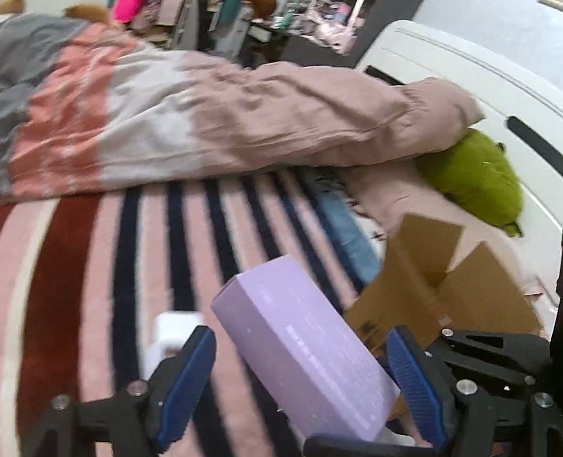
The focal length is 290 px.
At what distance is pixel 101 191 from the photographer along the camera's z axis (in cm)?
38.1

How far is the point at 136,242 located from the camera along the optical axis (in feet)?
1.141

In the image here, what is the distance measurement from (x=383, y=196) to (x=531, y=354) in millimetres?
535

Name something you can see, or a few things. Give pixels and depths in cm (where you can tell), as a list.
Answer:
- long lilac carton [303, 353]: 10.9 cm
- green plush [478, 176]: 60.4 cm
- open cardboard box [440, 292]: 36.5 cm
- white headboard [540, 121]

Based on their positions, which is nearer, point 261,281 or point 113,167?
point 261,281

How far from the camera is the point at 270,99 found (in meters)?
0.501

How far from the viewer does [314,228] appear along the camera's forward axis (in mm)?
516

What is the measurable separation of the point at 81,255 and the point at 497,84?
118.2 cm

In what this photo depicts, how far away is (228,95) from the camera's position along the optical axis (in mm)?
457

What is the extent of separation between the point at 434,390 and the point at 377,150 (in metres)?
0.598

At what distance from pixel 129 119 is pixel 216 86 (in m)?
0.169

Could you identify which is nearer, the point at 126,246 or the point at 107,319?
the point at 107,319

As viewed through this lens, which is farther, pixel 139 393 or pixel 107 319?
pixel 107 319

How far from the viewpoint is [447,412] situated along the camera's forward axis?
0.194ft

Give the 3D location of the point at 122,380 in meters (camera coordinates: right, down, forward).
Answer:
(-0.151, 0.137, 0.214)

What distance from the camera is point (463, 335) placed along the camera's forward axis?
0.142 metres

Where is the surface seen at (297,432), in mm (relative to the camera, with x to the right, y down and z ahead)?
(13, 201, 236)

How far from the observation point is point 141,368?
23.2 centimetres
